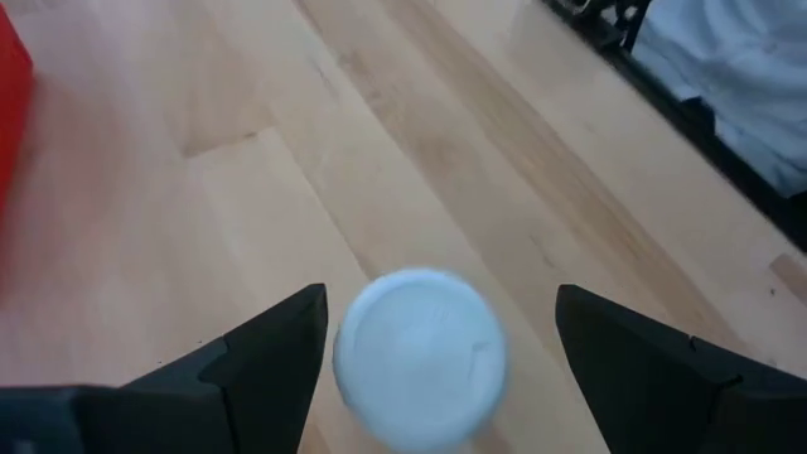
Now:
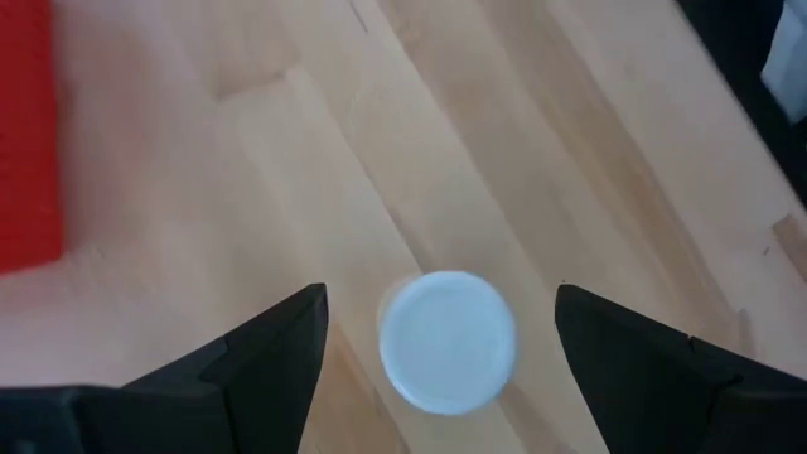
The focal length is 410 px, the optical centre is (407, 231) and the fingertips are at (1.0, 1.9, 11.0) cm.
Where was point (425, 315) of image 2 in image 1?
[396, 319]
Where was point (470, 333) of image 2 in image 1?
[451, 338]
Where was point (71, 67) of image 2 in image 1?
[40, 129]
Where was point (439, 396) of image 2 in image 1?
[415, 420]
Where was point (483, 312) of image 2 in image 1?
[465, 312]
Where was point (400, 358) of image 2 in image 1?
[365, 372]
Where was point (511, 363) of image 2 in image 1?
[500, 377]
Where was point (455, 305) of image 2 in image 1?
[432, 306]
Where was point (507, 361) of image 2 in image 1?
[496, 372]
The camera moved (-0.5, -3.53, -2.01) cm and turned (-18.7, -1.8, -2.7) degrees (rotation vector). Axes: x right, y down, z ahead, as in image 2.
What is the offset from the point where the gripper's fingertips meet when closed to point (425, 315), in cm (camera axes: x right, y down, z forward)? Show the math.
In image 1: (396, 319)
Lens distortion: small
With the camera's turn undone = (396, 319) rotated by (18.7, 1.8, 2.7) degrees = (408, 183)
Shift in y = 183 − 315 = -132 px
Pixels from centre = 183 − 231 = -48 px
Depth = (focal length × move down − pixels from centre × move ahead) ÷ shift = (410 × (-3.53) − (-48) × (-2.01)) ÷ (-132) = (-1447.3 − 96.48) ÷ (-132) = -1543.78 ÷ (-132) = 11.7 cm
Right of the camera = (x − centre x) × depth ÷ focal length = (425 − 407) × 11.7 ÷ 410 = 0.5 cm
Down from the camera = (y − centre y) × depth ÷ focal length = (315 − 231) × 11.7 ÷ 410 = 2.4 cm
From the fingertips = (right, down, depth) − fingertips = (0.5, 2.4, 11.7) − (1.0, 1.9, 11.0) = (-0.5, 0.5, 0.7) cm
Between the fingers? maybe
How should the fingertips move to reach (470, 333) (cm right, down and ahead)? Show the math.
In image 1: (451, 338)
Lens distortion: small
With the camera's turn undone = (451, 338) rotated by (18.7, 1.8, 2.7) degrees = (461, 204)
Shift in y = 204 − 333 = -129 px
Pixels from centre = 204 − 231 = -27 px
Depth = (focal length × move down − pixels from centre × move ahead) ÷ shift = (410 × (-3.53) − (-27) × (-2.01)) ÷ (-129) = (-1447.3 − 54.27) ÷ (-129) = -1501.57 ÷ (-129) = 11.6 cm
Right of the camera = (x − centre x) × depth ÷ focal length = (470 − 407) × 11.6 ÷ 410 = 1.8 cm
Down from the camera = (y − centre y) × depth ÷ focal length = (333 − 231) × 11.6 ÷ 410 = 2.9 cm
From the fingertips = (right, down, depth) − fingertips = (1.8, 2.9, 11.6) − (1.0, 1.9, 11.0) = (0.8, 1.0, 0.6) cm
Between the fingers? maybe
